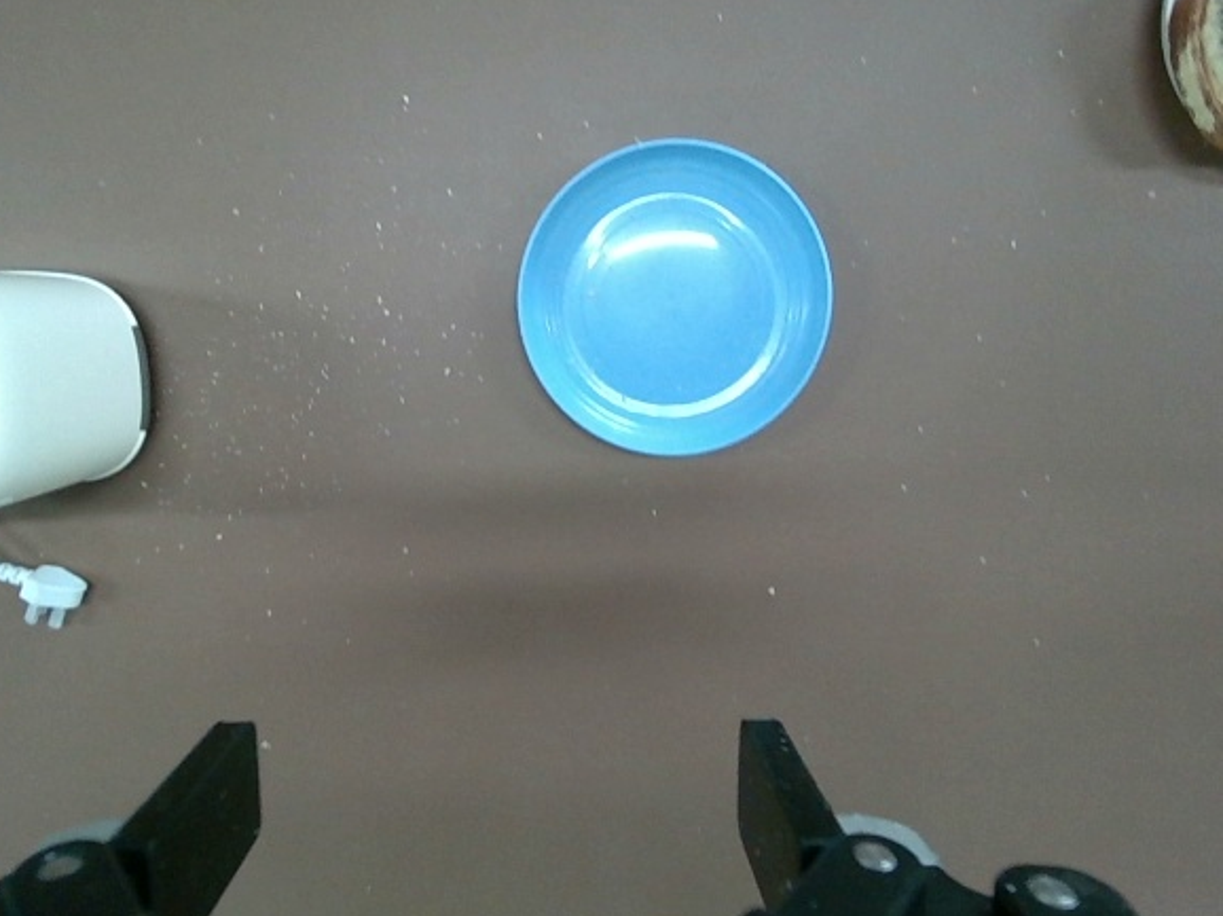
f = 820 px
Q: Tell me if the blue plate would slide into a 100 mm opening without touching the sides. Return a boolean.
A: False
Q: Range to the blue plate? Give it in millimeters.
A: 535 mm
